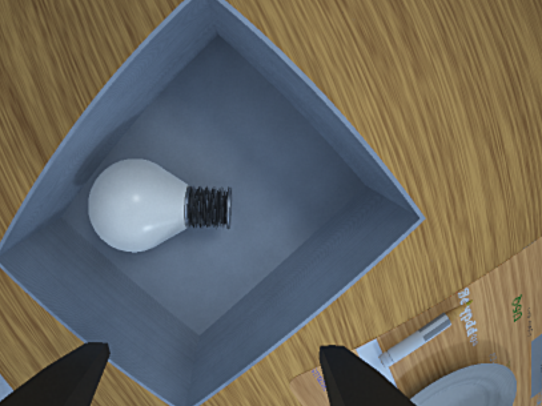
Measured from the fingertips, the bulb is 10.3 centimetres away.
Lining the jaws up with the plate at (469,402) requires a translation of 25.6 centimetres right and 19.6 centimetres down.
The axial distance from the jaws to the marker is 13.3 centimetres.
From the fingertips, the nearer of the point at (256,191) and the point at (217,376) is the point at (217,376).
